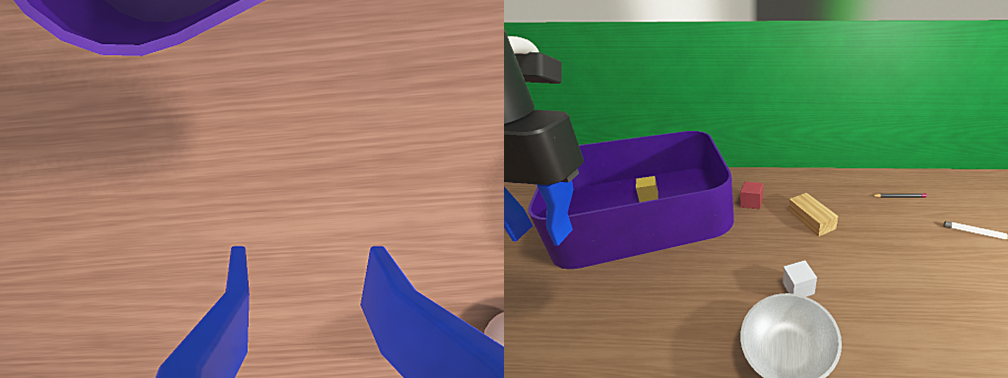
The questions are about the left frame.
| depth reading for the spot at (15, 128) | 24.9 cm |
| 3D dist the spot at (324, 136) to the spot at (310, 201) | 4.0 cm |
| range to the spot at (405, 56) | 24.4 cm |
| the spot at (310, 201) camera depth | 27.5 cm |
